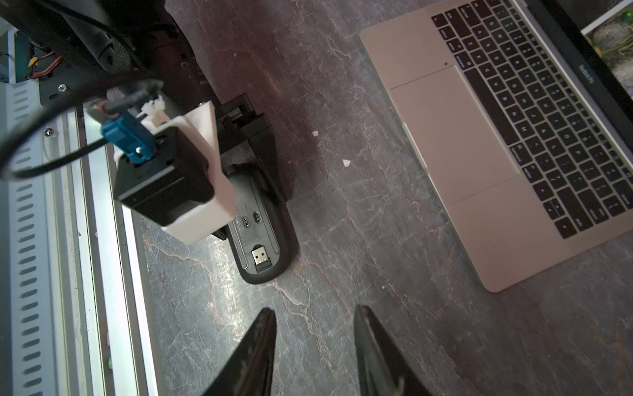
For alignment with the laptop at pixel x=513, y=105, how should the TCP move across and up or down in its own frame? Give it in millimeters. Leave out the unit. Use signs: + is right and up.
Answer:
229, 60
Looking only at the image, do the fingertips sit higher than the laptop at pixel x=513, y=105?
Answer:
no
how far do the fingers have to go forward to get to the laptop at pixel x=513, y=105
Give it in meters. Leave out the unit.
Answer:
0.21
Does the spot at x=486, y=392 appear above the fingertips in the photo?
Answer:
no
